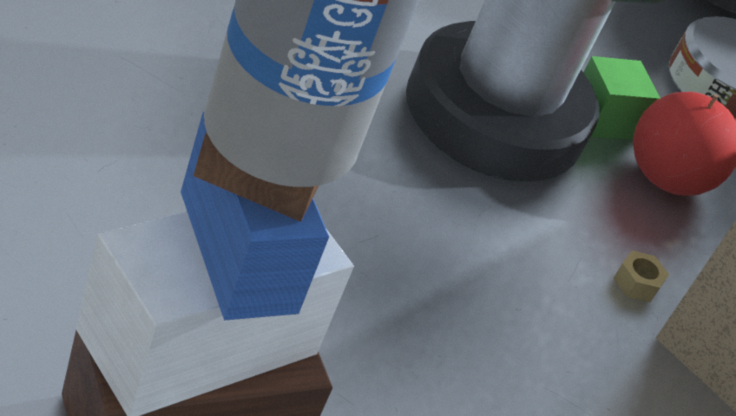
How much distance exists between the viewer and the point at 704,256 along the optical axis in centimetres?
84.3

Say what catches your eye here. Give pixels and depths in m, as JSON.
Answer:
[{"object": "block", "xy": [180, 319], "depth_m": 0.530}]

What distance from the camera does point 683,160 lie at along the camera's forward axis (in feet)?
2.751

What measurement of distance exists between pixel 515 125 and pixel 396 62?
0.353ft

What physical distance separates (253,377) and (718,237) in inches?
14.98

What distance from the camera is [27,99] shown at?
30.24 inches

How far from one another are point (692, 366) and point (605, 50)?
0.287m

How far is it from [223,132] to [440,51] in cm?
38.1

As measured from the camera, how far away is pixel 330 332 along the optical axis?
2.335 feet

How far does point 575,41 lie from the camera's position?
31.34 inches

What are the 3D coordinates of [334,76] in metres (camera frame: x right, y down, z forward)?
(-0.011, -0.044, 0.460)

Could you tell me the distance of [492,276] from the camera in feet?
2.549

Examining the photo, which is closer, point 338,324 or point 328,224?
point 338,324

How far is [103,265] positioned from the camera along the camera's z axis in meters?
0.551

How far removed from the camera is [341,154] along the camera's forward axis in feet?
1.620

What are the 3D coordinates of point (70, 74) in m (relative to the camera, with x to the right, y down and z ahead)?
(-0.172, -0.078, 0.793)

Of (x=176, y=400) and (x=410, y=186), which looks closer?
(x=176, y=400)

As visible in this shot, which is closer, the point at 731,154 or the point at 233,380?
the point at 233,380
